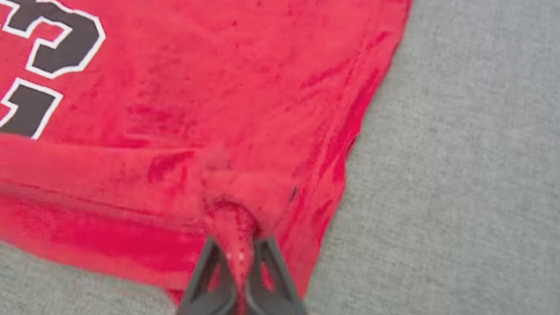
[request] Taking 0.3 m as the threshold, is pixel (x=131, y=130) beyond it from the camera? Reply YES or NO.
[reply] NO
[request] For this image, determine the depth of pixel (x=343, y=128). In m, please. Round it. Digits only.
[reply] 0.20
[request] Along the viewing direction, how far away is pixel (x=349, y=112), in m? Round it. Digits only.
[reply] 0.20
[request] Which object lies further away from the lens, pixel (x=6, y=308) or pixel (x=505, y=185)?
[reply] pixel (x=505, y=185)
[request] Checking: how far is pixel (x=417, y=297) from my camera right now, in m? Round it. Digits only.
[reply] 0.17
